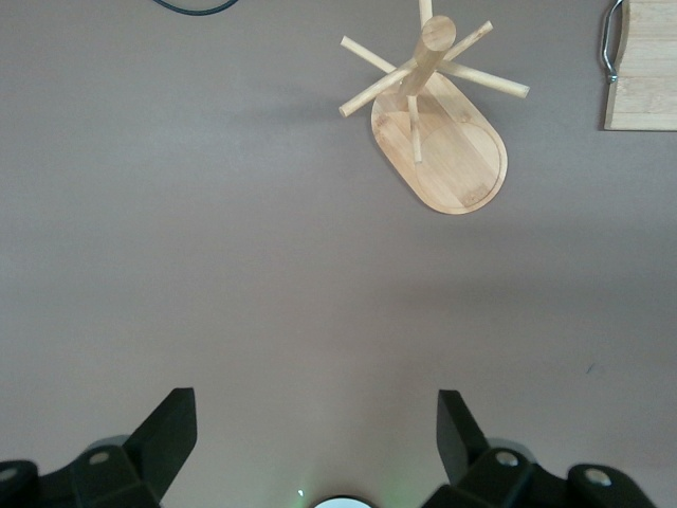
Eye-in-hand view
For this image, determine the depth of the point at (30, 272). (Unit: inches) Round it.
26 inches

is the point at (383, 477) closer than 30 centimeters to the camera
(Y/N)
N

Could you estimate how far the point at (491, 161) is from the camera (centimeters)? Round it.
57 centimeters

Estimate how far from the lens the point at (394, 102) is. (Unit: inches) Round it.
22 inches

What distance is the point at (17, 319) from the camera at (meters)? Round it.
0.66 meters

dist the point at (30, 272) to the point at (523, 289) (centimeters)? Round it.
77 centimeters

